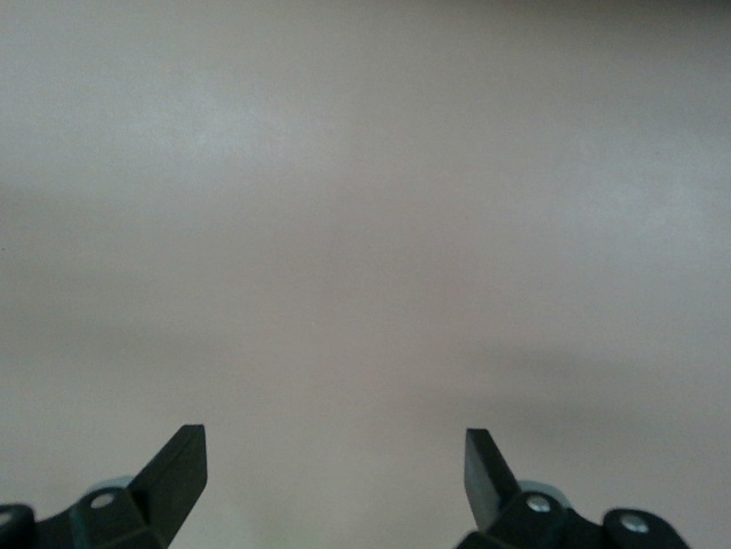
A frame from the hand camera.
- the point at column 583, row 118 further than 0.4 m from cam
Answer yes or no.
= yes
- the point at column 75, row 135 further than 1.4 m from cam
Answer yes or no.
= no
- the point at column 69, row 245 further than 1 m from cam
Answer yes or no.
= no
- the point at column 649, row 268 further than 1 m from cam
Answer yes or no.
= no
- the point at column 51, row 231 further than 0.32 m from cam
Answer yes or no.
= yes
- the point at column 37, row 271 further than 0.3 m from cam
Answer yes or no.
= yes
